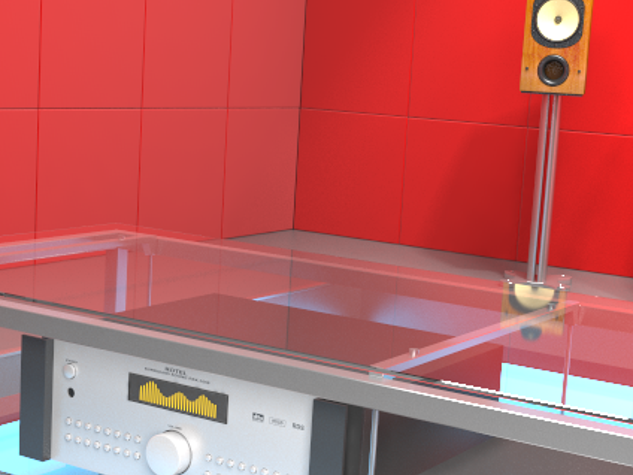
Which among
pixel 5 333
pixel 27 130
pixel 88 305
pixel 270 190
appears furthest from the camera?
pixel 270 190

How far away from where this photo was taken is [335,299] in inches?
60.8

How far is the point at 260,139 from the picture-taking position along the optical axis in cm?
520

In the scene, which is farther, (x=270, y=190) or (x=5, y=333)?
(x=270, y=190)

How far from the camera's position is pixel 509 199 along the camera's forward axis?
4.95 metres

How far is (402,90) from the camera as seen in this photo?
5.15 meters

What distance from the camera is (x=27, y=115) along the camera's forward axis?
412 centimetres

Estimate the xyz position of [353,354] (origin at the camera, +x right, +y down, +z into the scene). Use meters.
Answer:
(0.03, 0.11, 1.26)

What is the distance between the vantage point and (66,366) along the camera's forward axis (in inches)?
58.2

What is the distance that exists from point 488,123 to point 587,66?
24.8 inches

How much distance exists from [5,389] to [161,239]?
1264 mm

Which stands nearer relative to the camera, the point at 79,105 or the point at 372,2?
the point at 79,105

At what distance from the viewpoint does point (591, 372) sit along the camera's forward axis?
1.25 metres

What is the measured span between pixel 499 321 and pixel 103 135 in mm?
3124

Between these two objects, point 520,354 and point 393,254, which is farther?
point 393,254

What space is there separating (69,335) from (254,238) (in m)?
3.74

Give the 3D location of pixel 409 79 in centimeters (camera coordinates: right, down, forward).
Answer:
(36, -61, 513)

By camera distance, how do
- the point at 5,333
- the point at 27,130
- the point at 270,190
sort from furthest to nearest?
the point at 270,190 → the point at 27,130 → the point at 5,333

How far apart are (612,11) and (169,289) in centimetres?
346

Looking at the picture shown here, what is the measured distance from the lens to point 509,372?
123cm

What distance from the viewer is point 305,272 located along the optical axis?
1720 mm

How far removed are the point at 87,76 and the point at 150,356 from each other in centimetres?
309

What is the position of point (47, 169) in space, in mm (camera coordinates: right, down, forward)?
(-857, -216, 4217)
